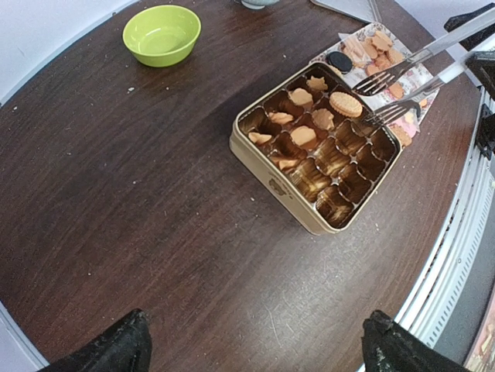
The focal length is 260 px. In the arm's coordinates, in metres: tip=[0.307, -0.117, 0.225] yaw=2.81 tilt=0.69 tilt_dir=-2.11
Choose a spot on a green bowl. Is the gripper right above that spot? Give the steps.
Green bowl: pixel (160, 35)
Going straight down, the gripper lands at: (225, 281)
Gap right in the image ≈ -0.123 m
Gap up in the image ≈ 0.357 m
Image right, in the arm's axes = (cos(yaw), sin(yaw)) = (cos(2.81), sin(2.81)) = (-0.946, 0.326)
Image up, in the arm's axes = (-sin(yaw), cos(yaw)) = (-0.326, -0.946)
Move = gap right × image right + gap up × image up = -0.123 × (-0.946, 0.326) + 0.357 × (-0.326, -0.946) = (0.000, -0.378) m
New position = tip + move = (0.307, -0.117) + (0.000, -0.378) = (0.307, -0.495) m
Length of the move = √(0.000² + (-0.378)²) = 0.378 m
Lined up (within 0.02 m)? 0.378 ≥ 0.02, so no
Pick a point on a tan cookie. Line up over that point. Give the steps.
Tan cookie: pixel (344, 104)
Going straight down, the gripper lands at: (225, 281)
Gap right in the image ≈ 0.144 m
Gap up in the image ≈ 0.223 m
Image right, in the arm's axes = (cos(yaw), sin(yaw)) = (cos(2.81), sin(2.81)) = (-0.946, 0.326)
Image up, in the arm's axes = (-sin(yaw), cos(yaw)) = (-0.326, -0.946)
Move = gap right × image right + gap up × image up = 0.144 × (-0.946, 0.326) + 0.223 × (-0.326, -0.946) = (-0.209, -0.164) m
New position = tip + move = (0.307, -0.117) + (-0.209, -0.164) = (0.098, -0.281) m
Length of the move = √((-0.209)² + (-0.164)²) = 0.266 m
Lined up already (within 0.02 m)? 0.266 ≥ 0.02, so no
